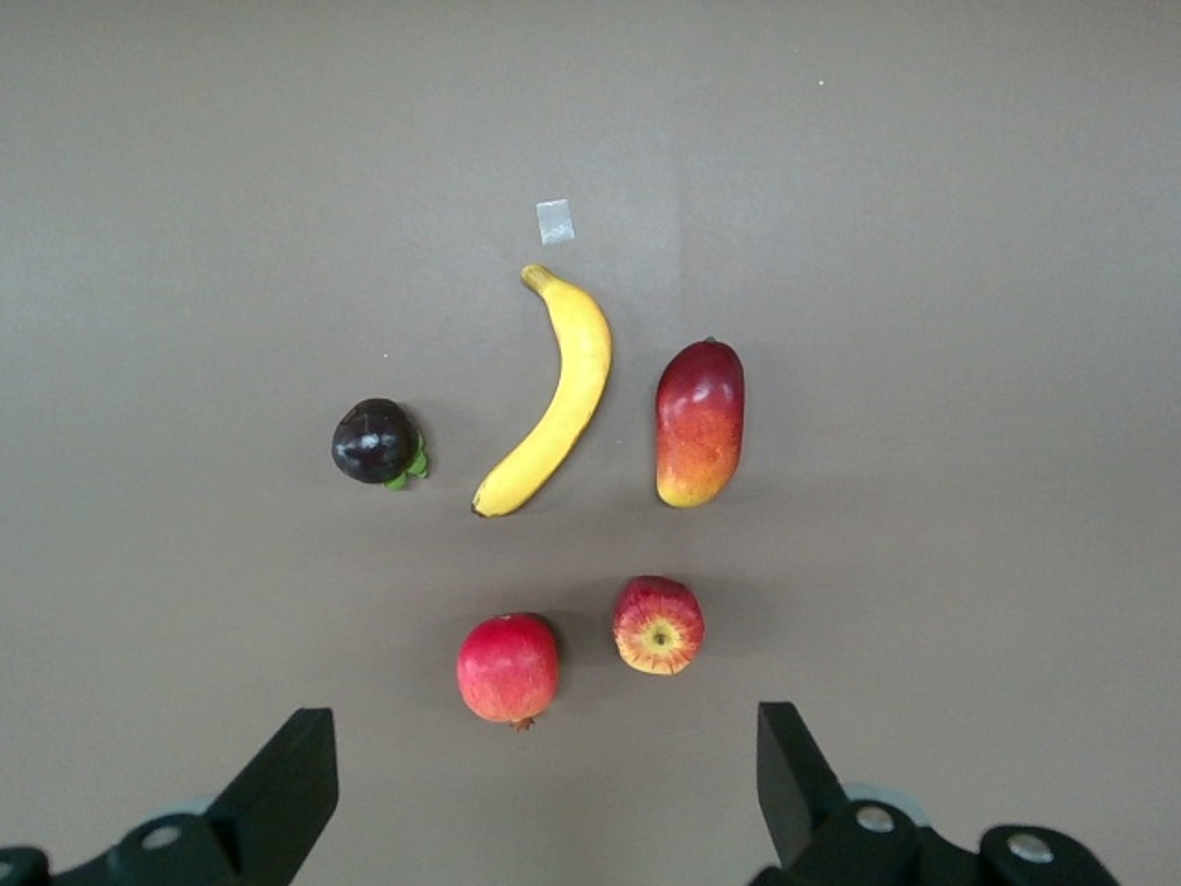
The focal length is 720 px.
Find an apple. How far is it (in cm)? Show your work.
Location: (657, 626)
Edge pixels: (658, 576), (658, 674)
Size in the image = 674 - 576 = 98 px
True size ~ 7.1 cm
Distance from the camera = focal length * true size / size in the image = 720 * 7.1 / 98 = 52.2 cm
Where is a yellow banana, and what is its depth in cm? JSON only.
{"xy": [523, 471], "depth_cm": 52.2}
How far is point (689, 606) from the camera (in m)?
0.520
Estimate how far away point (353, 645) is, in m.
0.581
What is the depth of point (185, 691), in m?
0.590
